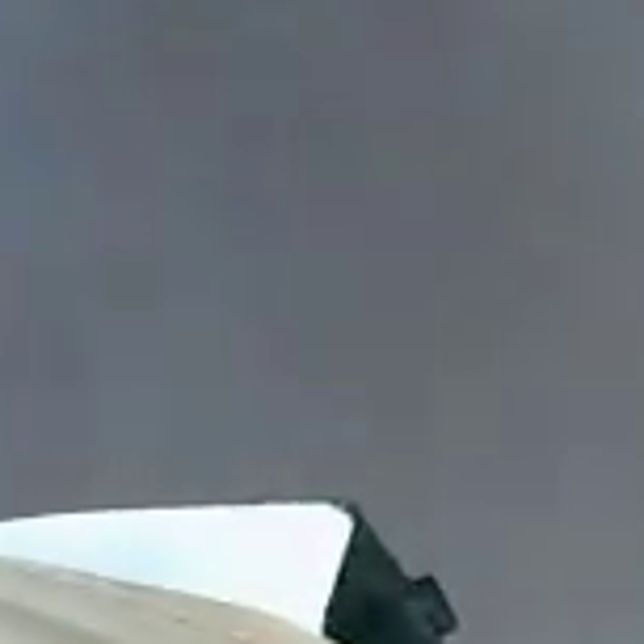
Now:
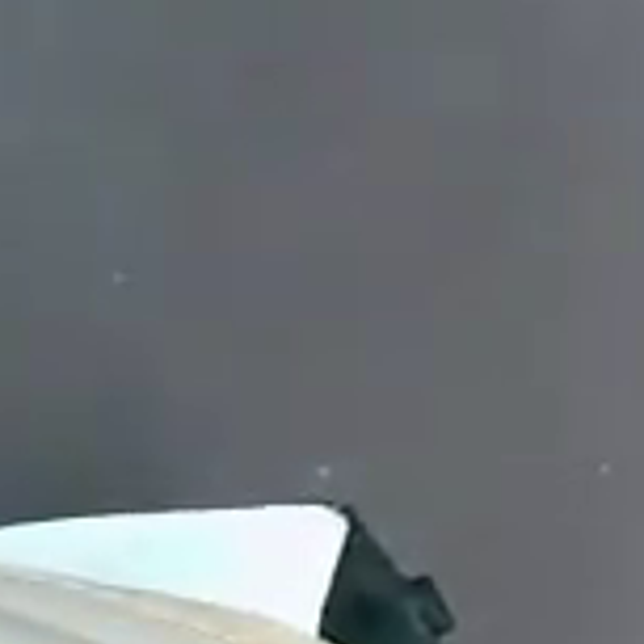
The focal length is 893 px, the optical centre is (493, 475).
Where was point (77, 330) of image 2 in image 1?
[196, 361]
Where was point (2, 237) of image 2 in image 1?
[141, 307]
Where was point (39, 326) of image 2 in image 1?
[172, 360]
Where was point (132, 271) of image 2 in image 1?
[226, 321]
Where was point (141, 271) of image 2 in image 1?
[231, 321]
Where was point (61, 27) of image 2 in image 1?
[157, 166]
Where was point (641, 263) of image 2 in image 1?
[559, 279]
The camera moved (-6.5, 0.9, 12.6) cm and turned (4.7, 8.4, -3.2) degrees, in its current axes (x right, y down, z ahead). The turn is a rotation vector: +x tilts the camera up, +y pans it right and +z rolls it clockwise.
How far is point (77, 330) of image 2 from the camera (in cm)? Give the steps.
In image 1: (196, 361)
Lens distortion: too large to triangulate
Depth ≈ 20.4 cm
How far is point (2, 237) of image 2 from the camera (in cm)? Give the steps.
In image 1: (141, 307)
Lens distortion: too large to triangulate
Depth ≈ 19.6 cm
